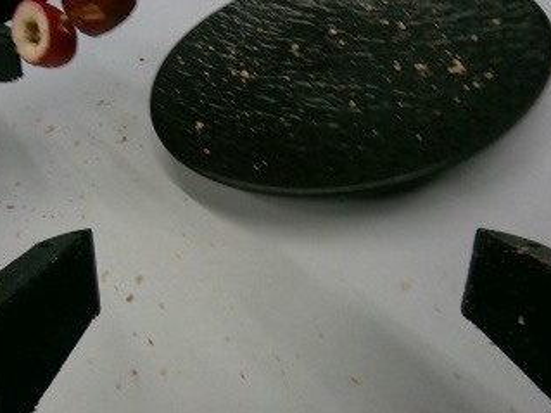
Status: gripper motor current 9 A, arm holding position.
Prompt: 30cm — is the spot at (x=161, y=234) closer than that to the camera?
Response: yep

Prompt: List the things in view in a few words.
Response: Dark round plate, red rounded objects, crumbs, white surface, black gripper fingers

Prompt: For this image, is the spot at (x=544, y=382) less than 4cm away from the camera?
Response: nope

Prompt: With the spot at (x=42, y=31) as zero, what's the depth of the plate at (x=361, y=95) in centimetres?
Response: roughly 4.2cm

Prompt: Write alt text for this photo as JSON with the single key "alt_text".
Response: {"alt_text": "A wrist camera view of a black round plate with crumbs on a white surface, with red rounded objects at the top left and dark gripper fingers at both sides."}

Prompt: From where this photo was taken, how far away is the spot at (x=199, y=242) in centimetres?
Response: roughly 17.5cm

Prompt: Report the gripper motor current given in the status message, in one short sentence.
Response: The gripper motor current is 9 A.

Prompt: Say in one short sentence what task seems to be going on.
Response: A gripper seems to be working over a crumb-strewn table, perhaps to clear it or handle the items on it.

